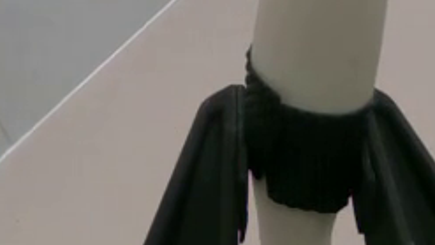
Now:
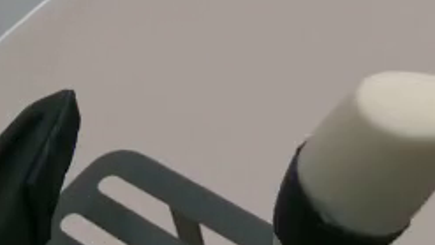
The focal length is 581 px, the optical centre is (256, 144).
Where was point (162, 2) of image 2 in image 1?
[196, 79]
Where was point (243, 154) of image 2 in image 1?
hidden
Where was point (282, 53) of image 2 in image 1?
hidden
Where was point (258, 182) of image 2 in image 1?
out of view
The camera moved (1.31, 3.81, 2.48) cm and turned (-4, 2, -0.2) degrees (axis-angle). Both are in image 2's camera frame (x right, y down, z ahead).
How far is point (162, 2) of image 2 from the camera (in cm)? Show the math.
Same point in image 1: (196, 79)
Lens distortion: small
Without the rotation = (196, 79) rotated by (4, -2, 0.2) degrees = (175, 37)
Shift in y = 37 - 2 = 35 px
Pixels from centre = 37 - 144 = -107 px
Depth = (focal length * move down - pixels from centre * move ahead) / shift = (581 * 3.81 - (-107) * 2.48) / 35 = (2213.61 - (-265.36)) / 35 = 2478.97 / 35 = 70.8 cm
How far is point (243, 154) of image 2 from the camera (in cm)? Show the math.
Same point in image 1: hidden, so can't triangulate
Depth by eye ≈ 50.3 cm
